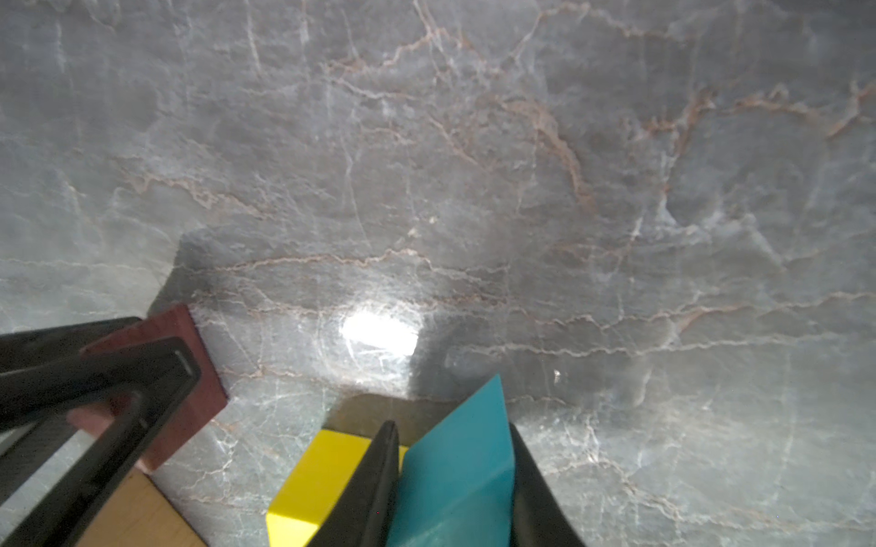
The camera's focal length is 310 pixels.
Q: In tool terms, how much left/right and up/down until the tool tip points at the yellow brick at [305, 500]?
a. 41 mm right, then 11 mm down
b. 41 mm left, then 11 mm down
A: b. 41 mm left, then 11 mm down
